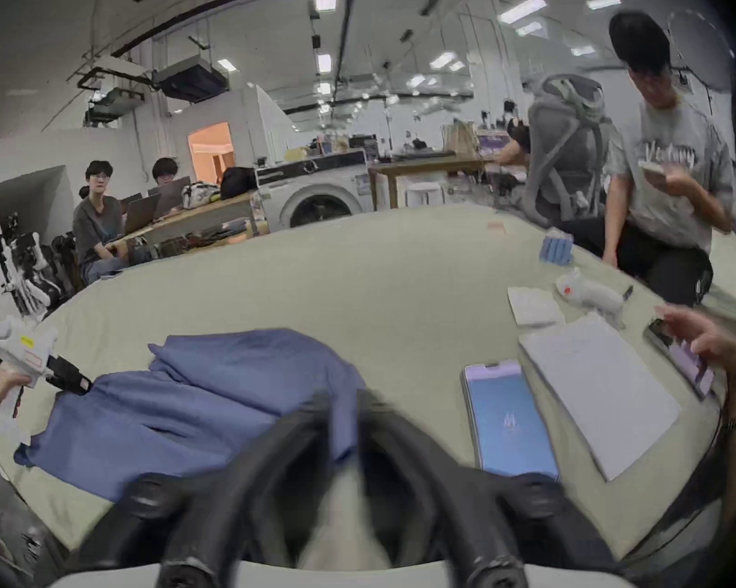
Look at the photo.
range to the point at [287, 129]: 6457 mm
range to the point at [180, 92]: 3164 mm
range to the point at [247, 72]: 4892 mm
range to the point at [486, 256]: 533 mm
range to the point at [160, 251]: 1379 mm
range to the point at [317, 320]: 408 mm
